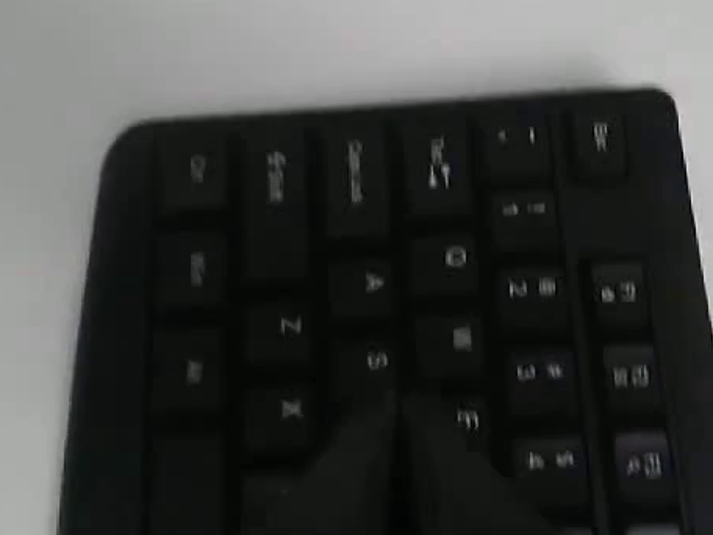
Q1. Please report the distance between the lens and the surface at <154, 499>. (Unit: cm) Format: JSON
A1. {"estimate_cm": 16.5}

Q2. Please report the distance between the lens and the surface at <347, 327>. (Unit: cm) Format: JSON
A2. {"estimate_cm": 16.9}

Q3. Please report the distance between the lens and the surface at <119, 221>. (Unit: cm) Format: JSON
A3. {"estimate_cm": 18.5}

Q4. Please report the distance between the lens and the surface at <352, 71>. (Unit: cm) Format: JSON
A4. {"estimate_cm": 20.3}

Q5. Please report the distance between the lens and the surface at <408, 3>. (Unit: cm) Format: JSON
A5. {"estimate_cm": 20.7}

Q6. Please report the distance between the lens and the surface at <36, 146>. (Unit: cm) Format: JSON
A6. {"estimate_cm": 20.4}

